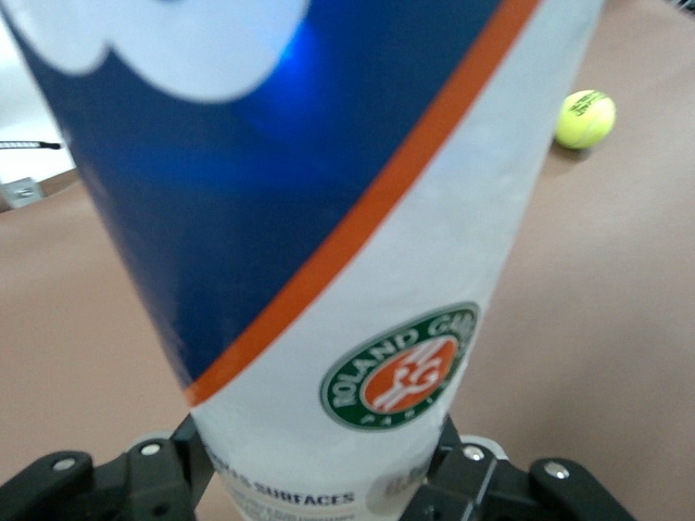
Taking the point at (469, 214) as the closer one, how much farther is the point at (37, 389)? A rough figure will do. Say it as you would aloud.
Nine inches.
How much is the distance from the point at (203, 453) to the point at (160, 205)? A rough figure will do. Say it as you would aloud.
Four inches.
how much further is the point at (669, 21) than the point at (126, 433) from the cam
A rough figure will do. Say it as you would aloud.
Eighteen inches.
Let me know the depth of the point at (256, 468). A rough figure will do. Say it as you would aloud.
Four inches.
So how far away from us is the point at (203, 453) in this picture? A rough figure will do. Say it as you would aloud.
Five inches.
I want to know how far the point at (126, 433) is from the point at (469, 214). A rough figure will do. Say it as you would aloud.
Twelve inches.
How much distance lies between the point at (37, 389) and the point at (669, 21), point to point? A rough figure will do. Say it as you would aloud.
Forty inches.
